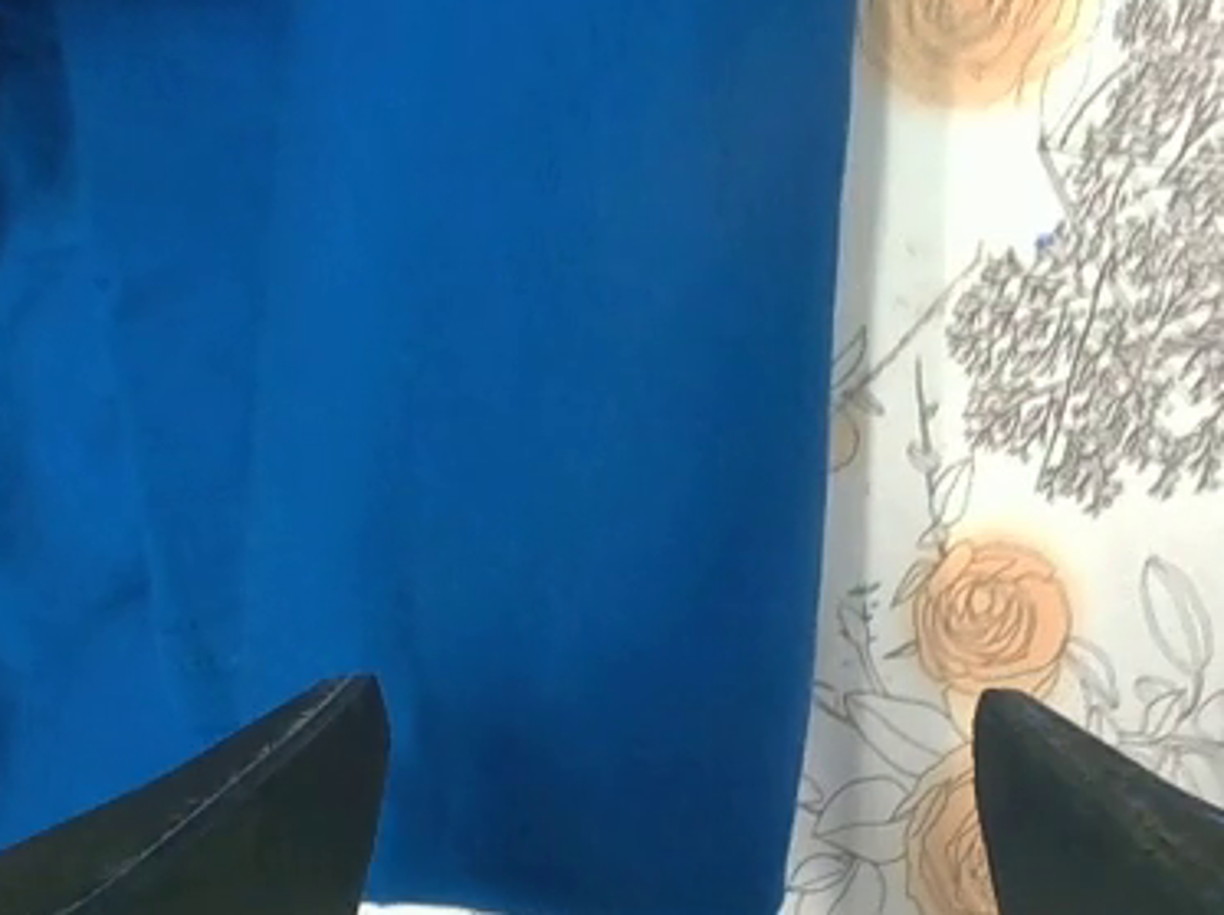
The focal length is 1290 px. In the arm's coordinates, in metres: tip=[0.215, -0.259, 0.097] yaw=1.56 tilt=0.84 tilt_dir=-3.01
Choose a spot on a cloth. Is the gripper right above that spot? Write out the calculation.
Cloth: at (461, 431)
Spot straight below the gripper: (713, 675)
Gap right in the image ~ -0.034 m
Gap up in the image ~ 0.034 m
Image right, in the arm's axes = (cos(yaw), sin(yaw)) = (cos(1.56), sin(1.56)) = (0.011, 1.000)
Image up, in the arm's axes = (-sin(yaw), cos(yaw)) = (-1.000, 0.011)
Move = gap right * image right + gap up * image up = -0.034 * (0.011, 1.000) + 0.034 * (-1.000, 0.011) = (-0.034, -0.034) m
Target = tip + move = (0.215, -0.259) + (-0.034, -0.034) = (0.181, -0.293) m
Length of the move = sqrt((-0.034)**2 + (-0.034)**2) = 0.048 m
Lined up (within 0.02 m)? 0.048 >= 0.02, so no
